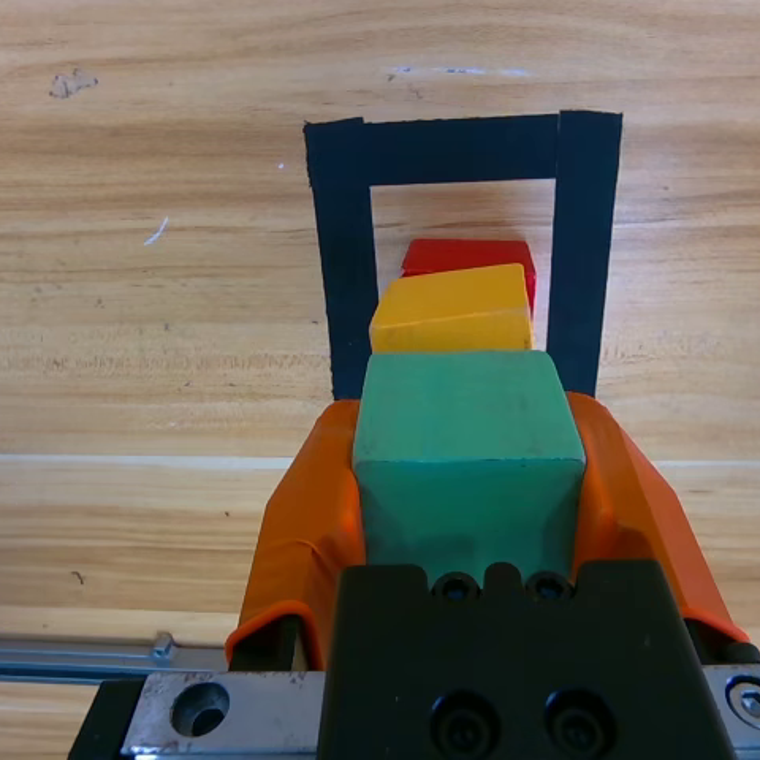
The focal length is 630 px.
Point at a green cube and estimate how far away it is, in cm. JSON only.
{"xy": [466, 450], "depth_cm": 10.9}
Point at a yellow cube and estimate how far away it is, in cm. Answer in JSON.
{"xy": [466, 309], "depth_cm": 14.5}
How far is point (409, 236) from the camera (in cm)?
21.8
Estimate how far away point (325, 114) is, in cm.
20.2
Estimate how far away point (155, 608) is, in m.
0.31
